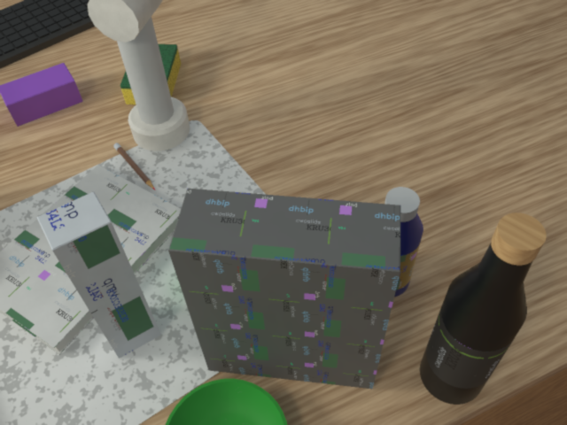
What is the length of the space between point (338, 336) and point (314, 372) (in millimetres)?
80

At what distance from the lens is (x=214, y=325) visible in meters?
0.482

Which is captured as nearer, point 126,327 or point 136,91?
point 126,327

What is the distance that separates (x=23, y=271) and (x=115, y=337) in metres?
0.153

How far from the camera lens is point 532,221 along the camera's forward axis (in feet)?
1.234

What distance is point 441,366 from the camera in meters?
0.494

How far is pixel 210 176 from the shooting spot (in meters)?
0.718

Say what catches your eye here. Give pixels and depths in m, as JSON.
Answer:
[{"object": "pencil", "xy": [133, 165], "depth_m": 0.725}, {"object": "book", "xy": [43, 279], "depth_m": 0.613}]

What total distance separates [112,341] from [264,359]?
0.478 ft

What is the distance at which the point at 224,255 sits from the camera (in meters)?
0.395

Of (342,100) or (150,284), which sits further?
(342,100)

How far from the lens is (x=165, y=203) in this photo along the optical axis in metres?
0.672

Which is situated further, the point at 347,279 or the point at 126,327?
the point at 126,327

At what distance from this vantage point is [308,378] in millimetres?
545

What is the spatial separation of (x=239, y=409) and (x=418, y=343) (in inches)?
7.34

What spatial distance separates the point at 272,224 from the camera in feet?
1.342

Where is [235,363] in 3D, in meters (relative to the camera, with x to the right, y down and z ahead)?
(-0.045, 0.141, 0.539)

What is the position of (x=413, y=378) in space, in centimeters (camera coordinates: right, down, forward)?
(12.4, 15.8, 55.2)
